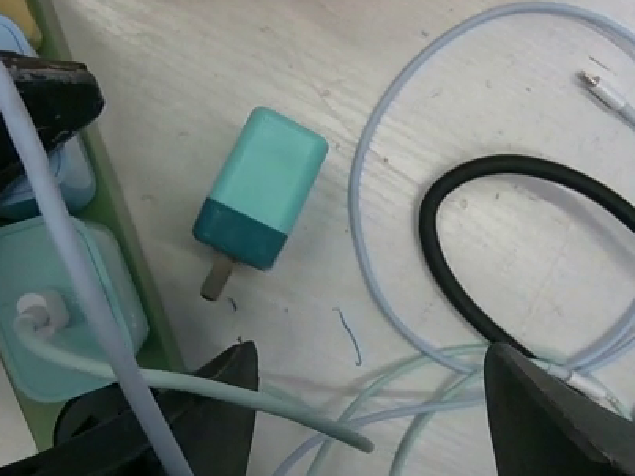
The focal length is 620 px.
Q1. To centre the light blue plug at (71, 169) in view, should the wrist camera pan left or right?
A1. left

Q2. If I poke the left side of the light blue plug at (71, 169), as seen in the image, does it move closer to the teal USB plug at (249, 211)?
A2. yes

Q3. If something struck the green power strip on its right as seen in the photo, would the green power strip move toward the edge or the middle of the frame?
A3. the edge

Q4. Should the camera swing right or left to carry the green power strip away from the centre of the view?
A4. right

